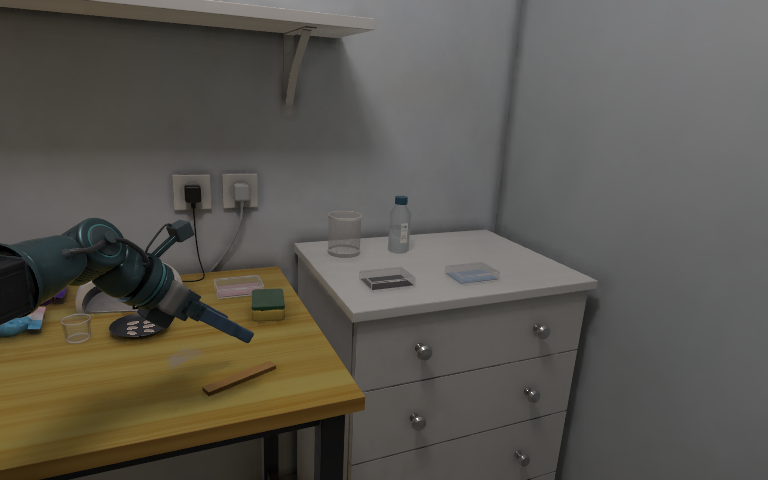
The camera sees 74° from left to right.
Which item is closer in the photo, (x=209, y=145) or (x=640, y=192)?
(x=640, y=192)

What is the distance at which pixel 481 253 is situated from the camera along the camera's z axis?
1.325 metres

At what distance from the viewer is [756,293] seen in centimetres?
89.8

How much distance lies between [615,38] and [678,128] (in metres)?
0.267

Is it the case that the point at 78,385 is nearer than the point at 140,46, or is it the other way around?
the point at 78,385

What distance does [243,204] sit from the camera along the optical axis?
1235 millimetres

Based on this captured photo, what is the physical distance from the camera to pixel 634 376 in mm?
1148

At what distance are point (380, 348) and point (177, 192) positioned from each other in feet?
1.973

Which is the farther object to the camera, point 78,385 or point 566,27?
point 566,27

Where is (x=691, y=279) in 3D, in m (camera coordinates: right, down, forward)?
(0.607, 0.078, 1.007)

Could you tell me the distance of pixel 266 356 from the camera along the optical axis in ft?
2.910

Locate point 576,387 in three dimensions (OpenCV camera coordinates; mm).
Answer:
(496, 380, 1316)

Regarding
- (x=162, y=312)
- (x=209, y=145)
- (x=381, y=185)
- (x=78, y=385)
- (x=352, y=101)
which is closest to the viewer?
(x=162, y=312)

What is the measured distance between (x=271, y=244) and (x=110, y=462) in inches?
28.38

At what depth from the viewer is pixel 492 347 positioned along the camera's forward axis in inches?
43.92

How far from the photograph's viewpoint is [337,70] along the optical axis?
1.261 m

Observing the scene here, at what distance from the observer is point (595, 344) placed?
4.091 ft

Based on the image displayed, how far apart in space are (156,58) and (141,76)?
5.0 centimetres

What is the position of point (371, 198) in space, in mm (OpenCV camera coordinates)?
(-34, -113, 1396)

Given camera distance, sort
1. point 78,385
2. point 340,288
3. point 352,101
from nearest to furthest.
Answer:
1. point 78,385
2. point 340,288
3. point 352,101

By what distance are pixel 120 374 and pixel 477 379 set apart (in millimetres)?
705

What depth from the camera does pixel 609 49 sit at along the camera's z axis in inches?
45.28

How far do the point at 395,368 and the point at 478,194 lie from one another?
693 mm
